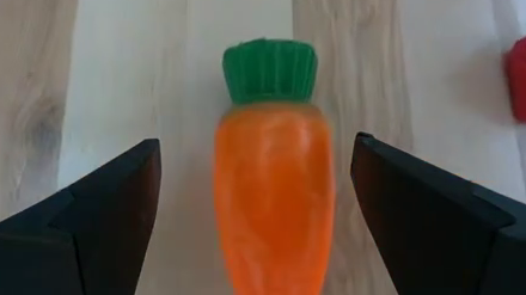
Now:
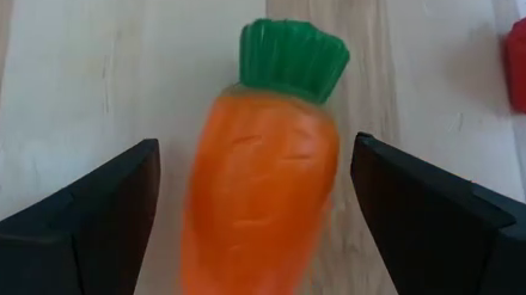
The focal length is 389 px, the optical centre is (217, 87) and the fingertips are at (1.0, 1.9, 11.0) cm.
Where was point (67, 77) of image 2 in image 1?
[121, 89]
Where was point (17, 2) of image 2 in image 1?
[78, 26]
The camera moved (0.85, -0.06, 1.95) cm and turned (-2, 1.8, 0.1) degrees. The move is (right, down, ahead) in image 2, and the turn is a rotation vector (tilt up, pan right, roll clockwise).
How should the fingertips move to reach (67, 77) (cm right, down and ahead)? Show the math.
Same point in image 1: (121, 89)
Lens distortion: small
Without the rotation = (121, 89) rotated by (2, -1.8, -0.1) degrees = (108, 76)
Parallax in x = 108 - 67 = 41 px
Pixels from centre = 108 - 217 = -109 px
Depth = (focal length * move right - pixels from centre * move ahead) / parallax = (389 * 0.85 - (-109) * 1.95) / 41 = (330.65 - (-212.55)) / 41 = 543.2 / 41 = 13.2 cm
Right of the camera = (x - centre x) * depth / focal length = (67 - 217) * 13.2 / 389 = -5.1 cm
Down from the camera = (y - centre y) * depth / focal length = (77 - 87) * 13.2 / 389 = -0.3 cm
Offset = (right, down, depth) - fingertips = (-5.1, -0.3, 13.2) - (1.0, 1.9, 11.0) = (-6.1, -2.2, 2.2) cm
Would closing now pinch that exact spot? no
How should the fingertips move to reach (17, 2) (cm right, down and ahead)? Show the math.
Same point in image 1: (78, 26)
Lens distortion: small
Without the rotation = (78, 26) rotated by (2, -1.8, -0.1) degrees = (63, 11)
Parallax in x = 63 - 17 = 46 px
Pixels from centre = 63 - 217 = -154 px
Depth = (focal length * move right - pixels from centre * move ahead) / parallax = (389 * 0.85 - (-154) * 1.95) / 46 = (330.65 - (-300.3)) / 46 = 630.95 / 46 = 13.7 cm
Right of the camera = (x - centre x) * depth / focal length = (17 - 217) * 13.7 / 389 = -7.0 cm
Down from the camera = (y - centre y) * depth / focal length = (2 - 87) * 13.7 / 389 = -3.0 cm
Offset = (right, down, depth) - fingertips = (-7.0, -3.0, 13.7) - (1.0, 1.9, 11.0) = (-8.0, -4.9, 2.7) cm
Would closing now pinch that exact spot? no
